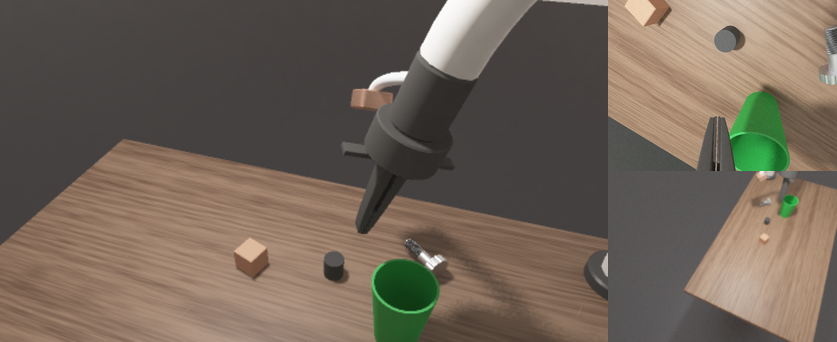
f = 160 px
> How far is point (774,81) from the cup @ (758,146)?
10.1 cm
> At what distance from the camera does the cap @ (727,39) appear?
20.6 cm
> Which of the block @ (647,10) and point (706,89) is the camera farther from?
point (706,89)
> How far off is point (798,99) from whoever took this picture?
25.5 cm
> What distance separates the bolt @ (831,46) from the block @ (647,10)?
23.1 cm
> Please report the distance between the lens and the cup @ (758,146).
24.0 cm
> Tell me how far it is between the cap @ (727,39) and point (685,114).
19.5 cm
